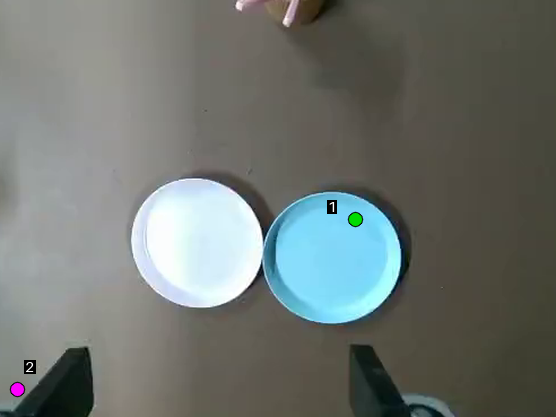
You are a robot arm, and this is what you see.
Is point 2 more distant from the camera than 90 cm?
no
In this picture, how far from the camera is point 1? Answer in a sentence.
The z-distance from the camera to point 1 is 59.6 cm.
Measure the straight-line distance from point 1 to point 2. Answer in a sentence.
Taking depth into account, point 1 and point 2 are 59.2 cm apart.
